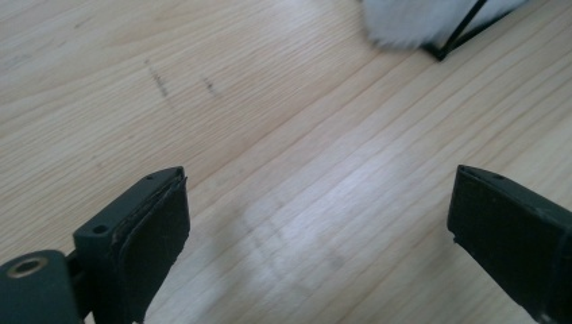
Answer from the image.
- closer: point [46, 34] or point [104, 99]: point [104, 99]
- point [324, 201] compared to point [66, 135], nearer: point [324, 201]
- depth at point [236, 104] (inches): 5.7
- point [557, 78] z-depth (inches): 5.2
